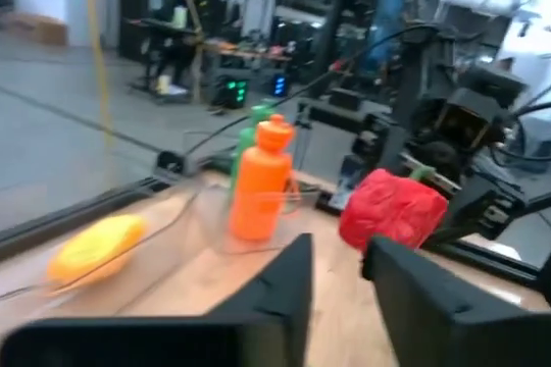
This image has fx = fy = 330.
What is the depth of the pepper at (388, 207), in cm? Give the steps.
Real size ≈ 7.4 cm
Opposite edges: (360, 182), (425, 239)
Apparent size = √((425 - 360)² + (239 - 182)²) = 86 px
Depth = focal length × real size / apparent size = 330 × 7.4 / 86 = 28.4 cm
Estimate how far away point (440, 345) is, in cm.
6.1
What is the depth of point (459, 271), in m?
0.605
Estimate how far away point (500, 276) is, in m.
0.627
